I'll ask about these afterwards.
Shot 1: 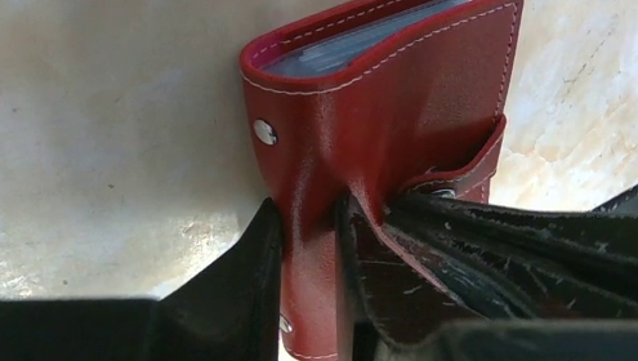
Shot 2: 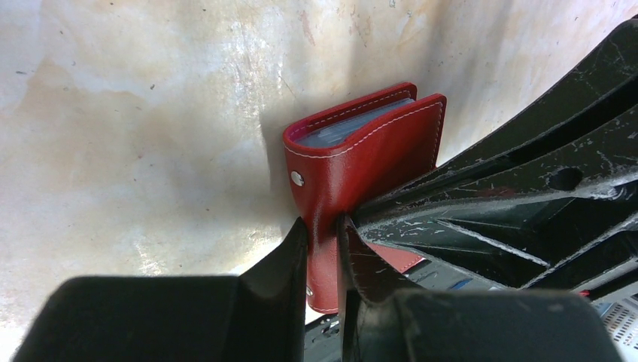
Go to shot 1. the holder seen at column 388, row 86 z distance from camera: 12.5 centimeters
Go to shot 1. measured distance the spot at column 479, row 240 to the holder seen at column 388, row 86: 4.2 centimeters
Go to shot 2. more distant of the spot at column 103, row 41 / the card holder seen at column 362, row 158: the card holder seen at column 362, row 158
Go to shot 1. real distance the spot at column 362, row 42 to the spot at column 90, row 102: 6.1 centimeters
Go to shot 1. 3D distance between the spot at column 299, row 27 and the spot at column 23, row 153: 6.3 centimeters
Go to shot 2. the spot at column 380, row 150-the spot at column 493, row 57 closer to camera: the spot at column 380, row 150
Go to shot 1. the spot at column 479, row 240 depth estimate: 13.2 centimeters
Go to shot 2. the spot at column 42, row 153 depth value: 8.5 centimeters
